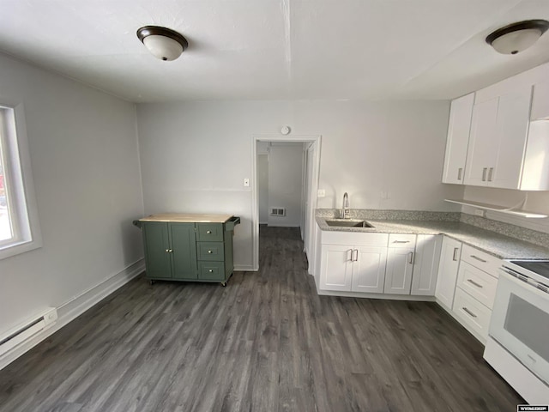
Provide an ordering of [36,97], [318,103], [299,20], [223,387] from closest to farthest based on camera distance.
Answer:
[299,20] < [223,387] < [36,97] < [318,103]

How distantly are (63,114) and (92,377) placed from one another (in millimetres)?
2327

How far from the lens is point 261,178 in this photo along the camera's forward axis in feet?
20.0

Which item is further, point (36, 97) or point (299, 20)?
point (36, 97)

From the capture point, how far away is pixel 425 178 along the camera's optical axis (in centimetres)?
296

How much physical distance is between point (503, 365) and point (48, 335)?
3744mm

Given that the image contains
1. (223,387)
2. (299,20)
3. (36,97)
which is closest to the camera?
(299,20)

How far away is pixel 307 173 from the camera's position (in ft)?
12.9

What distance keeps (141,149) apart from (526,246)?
4.48m

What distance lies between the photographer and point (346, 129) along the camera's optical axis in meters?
2.97

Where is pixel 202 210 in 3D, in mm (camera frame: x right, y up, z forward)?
(-1056, -69, 3289)

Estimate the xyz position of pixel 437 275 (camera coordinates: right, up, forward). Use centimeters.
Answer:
(184, -79, 256)

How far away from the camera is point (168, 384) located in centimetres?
160

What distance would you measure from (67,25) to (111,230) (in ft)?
7.05

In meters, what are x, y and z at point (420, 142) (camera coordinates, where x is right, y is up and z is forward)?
(1.89, 0.81, 2.91)

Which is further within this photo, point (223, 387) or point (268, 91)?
point (268, 91)

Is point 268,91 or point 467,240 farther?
point 268,91

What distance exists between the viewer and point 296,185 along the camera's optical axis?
5930 millimetres

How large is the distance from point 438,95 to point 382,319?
2605 millimetres

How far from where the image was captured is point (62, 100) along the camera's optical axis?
2.18m

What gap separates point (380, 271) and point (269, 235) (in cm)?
303

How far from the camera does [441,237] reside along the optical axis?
2.49 m

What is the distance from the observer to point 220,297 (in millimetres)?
2727
